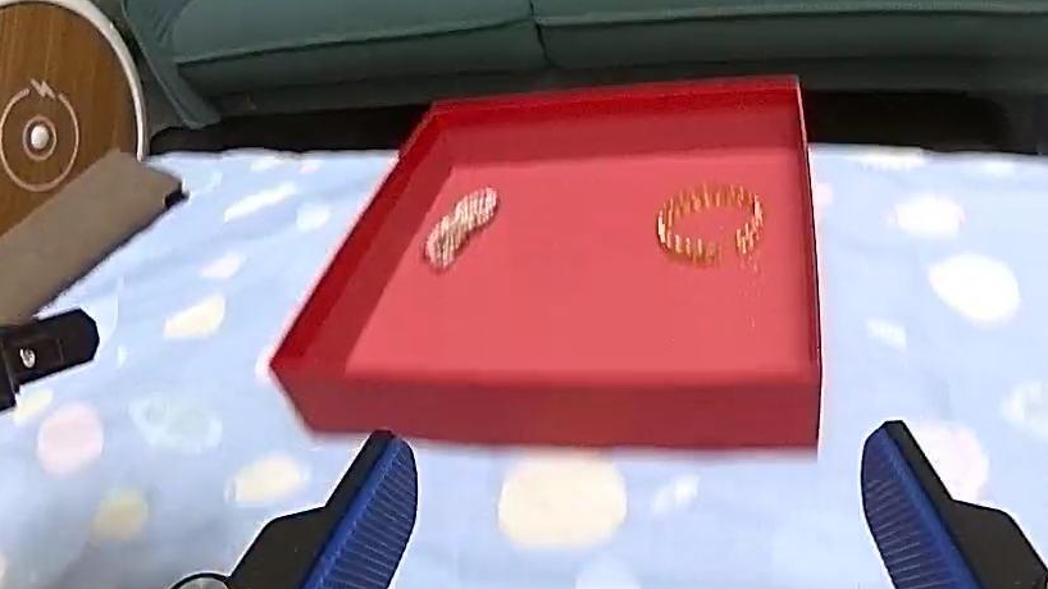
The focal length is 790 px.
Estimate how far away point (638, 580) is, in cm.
27.3
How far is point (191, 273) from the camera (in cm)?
47.8
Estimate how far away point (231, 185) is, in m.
0.580
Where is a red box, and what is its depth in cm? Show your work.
Location: (557, 333)
Edges: (322, 273), (816, 263)
Apparent size = sqrt((816 - 322)^2 + (273 - 263)^2) = 494 px
Actual size ≈ 25.6 cm
Distance = focal length * actual size / apparent size = 790 * 25.6 / 494 = 40.9 cm
